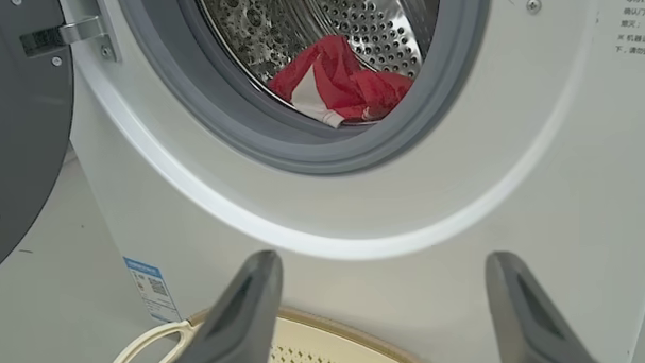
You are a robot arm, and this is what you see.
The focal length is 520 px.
Along the camera's viewing axis, the surface at (339, 89) is forty-seven centimetres out.
Of the two, the surface at (464, 334) and the surface at (569, 210), the farther is the surface at (464, 334).
Of the pair the surface at (46, 101) and the surface at (613, 59), the one farther out is the surface at (46, 101).
